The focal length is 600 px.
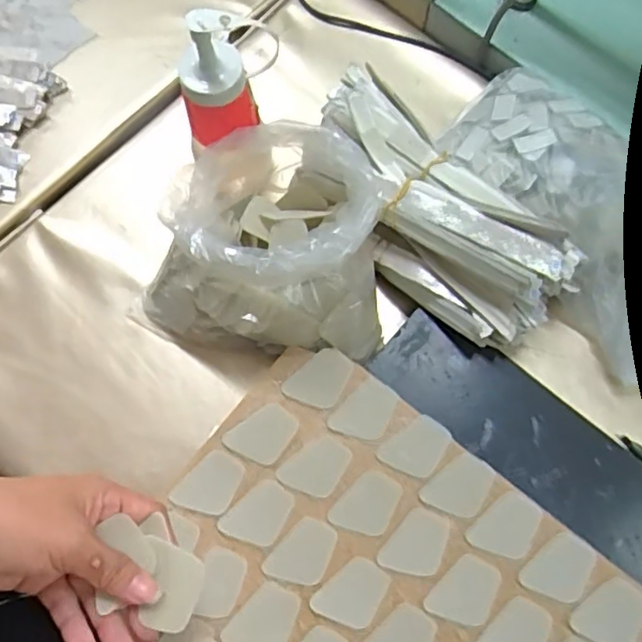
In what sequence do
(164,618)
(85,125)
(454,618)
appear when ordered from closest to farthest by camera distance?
(164,618)
(454,618)
(85,125)

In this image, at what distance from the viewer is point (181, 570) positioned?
33.8 centimetres

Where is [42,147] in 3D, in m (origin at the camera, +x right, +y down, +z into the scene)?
(-0.246, -0.153, 0.532)

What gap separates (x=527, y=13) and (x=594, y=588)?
473 mm

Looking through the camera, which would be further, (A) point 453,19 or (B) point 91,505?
(A) point 453,19

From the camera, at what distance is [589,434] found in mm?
436

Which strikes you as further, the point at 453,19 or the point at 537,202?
the point at 453,19

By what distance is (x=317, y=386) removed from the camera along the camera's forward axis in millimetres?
442

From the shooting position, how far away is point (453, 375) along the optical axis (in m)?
0.452

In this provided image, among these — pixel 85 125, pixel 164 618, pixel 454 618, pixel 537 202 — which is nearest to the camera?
pixel 164 618

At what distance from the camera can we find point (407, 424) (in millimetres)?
433

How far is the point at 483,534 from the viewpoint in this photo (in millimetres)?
410

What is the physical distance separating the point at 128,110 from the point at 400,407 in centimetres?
36.4

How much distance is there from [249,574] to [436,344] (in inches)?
8.32

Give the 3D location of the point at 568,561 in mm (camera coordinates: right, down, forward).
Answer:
(166, 161, 404)

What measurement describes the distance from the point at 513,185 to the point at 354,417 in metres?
0.210

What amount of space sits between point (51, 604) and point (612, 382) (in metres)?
0.413

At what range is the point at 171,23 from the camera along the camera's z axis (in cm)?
57.6

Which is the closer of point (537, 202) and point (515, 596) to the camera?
point (515, 596)

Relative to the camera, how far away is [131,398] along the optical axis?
0.470 m

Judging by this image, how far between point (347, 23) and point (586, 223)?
0.966 ft

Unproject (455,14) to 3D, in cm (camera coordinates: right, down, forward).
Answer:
(12.2, -27.9, 54.8)

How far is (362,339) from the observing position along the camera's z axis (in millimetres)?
452
